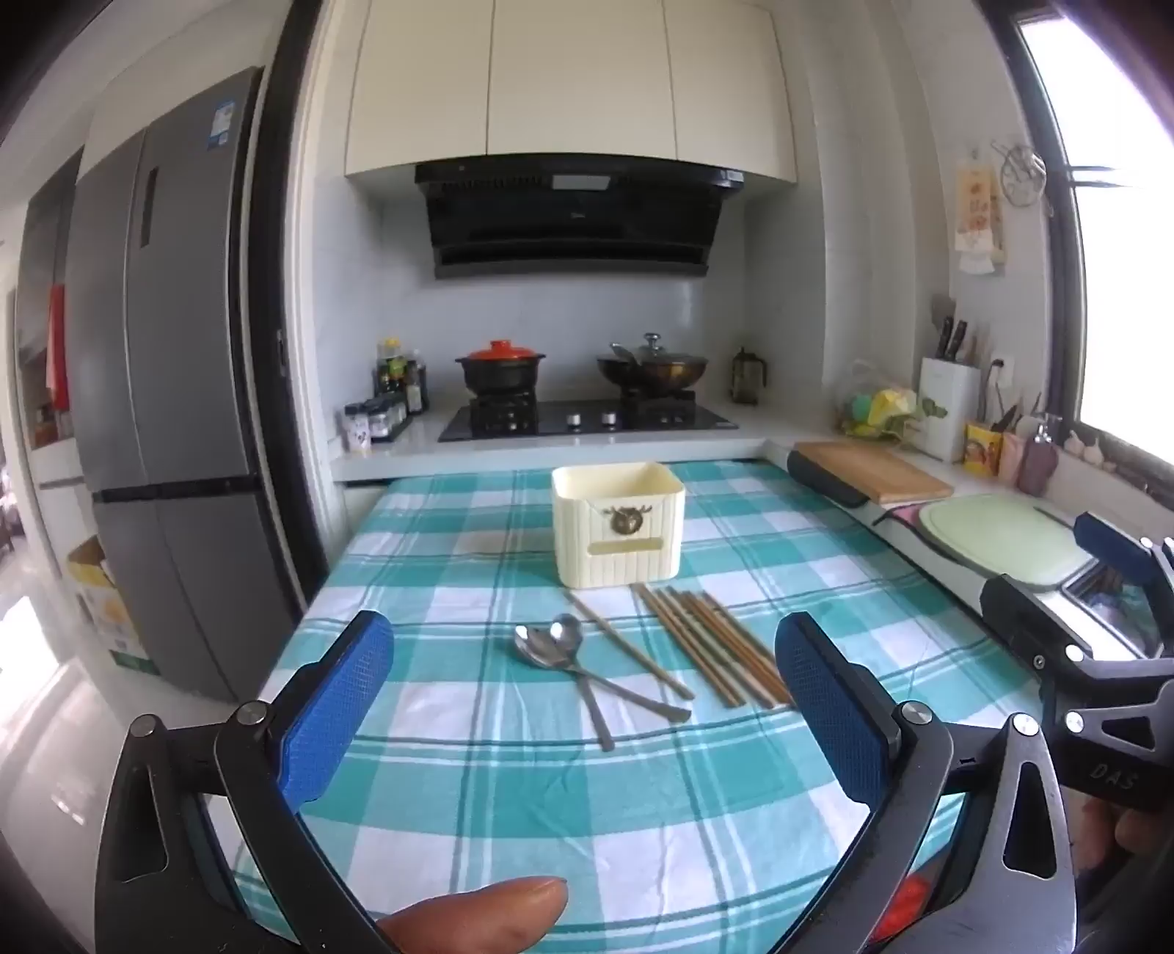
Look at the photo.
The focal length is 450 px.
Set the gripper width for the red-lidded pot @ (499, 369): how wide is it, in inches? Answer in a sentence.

The red-lidded pot @ (499, 369) is roughly 7.8 in across.

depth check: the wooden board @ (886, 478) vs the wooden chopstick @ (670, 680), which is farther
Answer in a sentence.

Ranking the wooden board @ (886, 478) and the wooden chopstick @ (670, 680) by depth, the farther comes out as the wooden board.

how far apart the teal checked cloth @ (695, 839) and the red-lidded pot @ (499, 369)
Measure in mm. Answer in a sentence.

The 3D distance between the teal checked cloth @ (695, 839) and the red-lidded pot @ (499, 369) comes to 1089 mm.

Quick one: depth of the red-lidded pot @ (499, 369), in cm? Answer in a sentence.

The red-lidded pot @ (499, 369) is at a depth of 113.4 cm.

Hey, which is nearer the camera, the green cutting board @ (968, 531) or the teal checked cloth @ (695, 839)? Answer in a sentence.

Of the green cutting board @ (968, 531) and the teal checked cloth @ (695, 839), the shallower in depth is the teal checked cloth.

